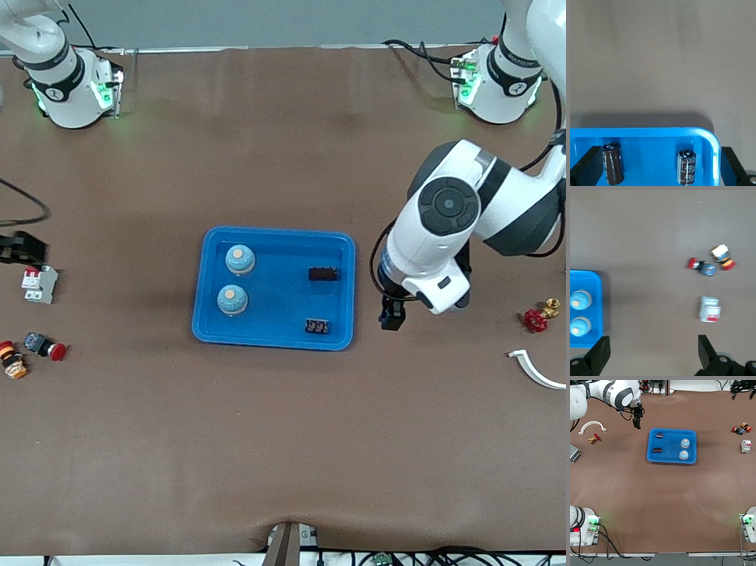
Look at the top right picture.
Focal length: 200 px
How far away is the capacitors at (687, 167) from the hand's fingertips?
157 millimeters

